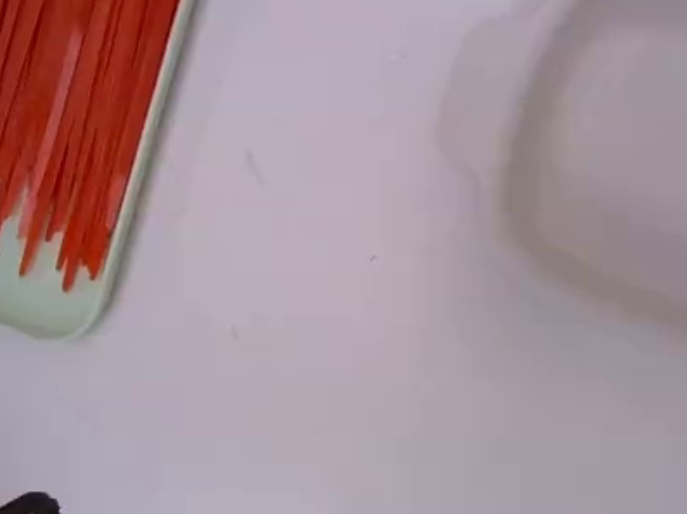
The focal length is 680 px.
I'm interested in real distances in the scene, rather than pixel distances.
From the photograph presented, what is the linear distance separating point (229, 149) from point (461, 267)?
0.126 m

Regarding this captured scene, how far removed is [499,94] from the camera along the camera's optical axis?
264mm

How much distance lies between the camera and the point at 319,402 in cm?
33.0

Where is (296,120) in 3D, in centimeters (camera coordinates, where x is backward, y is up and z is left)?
(-32.7, 6.5, 2.2)

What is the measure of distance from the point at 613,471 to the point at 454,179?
0.152 metres

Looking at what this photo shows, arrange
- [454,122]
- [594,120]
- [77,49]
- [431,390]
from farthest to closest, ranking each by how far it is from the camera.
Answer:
[77,49]
[431,390]
[594,120]
[454,122]

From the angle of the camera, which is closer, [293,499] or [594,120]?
[594,120]

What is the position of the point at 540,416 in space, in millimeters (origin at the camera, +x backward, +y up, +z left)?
(-305, -73, -91)

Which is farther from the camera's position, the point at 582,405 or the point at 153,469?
the point at 153,469

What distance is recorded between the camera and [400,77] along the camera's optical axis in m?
0.314

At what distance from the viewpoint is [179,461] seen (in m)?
0.350

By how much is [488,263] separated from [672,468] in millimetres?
123

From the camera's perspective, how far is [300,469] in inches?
13.16

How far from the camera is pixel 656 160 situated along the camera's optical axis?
0.287 meters

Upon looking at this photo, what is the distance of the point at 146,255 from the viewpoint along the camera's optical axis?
0.349 metres

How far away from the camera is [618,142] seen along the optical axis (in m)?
0.290

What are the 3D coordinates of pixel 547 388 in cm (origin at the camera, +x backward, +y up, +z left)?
(-30.3, -6.0, -9.3)

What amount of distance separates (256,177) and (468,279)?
0.369 feet

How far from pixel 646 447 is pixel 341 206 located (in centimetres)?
17.7

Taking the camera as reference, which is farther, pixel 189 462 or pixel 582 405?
pixel 189 462

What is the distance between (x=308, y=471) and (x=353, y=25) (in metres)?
0.215

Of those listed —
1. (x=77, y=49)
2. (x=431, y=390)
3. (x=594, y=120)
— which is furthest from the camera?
(x=77, y=49)

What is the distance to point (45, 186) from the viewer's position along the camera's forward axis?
0.355m
